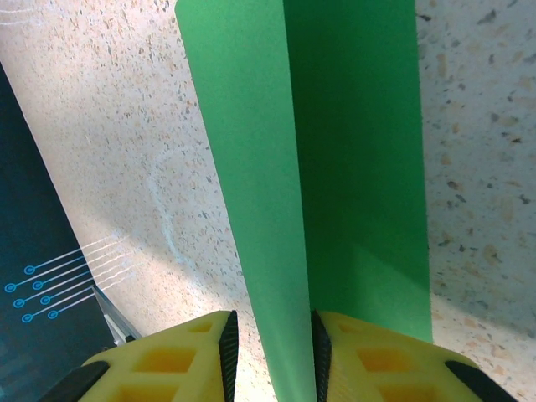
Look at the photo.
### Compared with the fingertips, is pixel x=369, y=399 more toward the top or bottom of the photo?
bottom

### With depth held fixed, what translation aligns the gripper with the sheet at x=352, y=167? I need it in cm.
1.9 cm right; 4.4 cm up

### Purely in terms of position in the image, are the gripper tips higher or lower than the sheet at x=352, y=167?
lower

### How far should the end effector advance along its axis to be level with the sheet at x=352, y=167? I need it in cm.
around 1.0 cm

